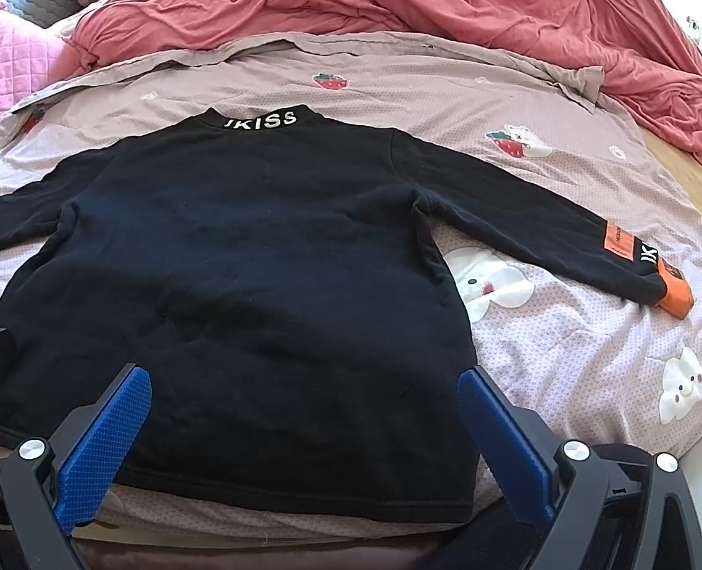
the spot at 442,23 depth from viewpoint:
60.3 cm.
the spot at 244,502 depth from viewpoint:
22.6 cm.
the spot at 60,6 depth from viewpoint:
69.6 cm.
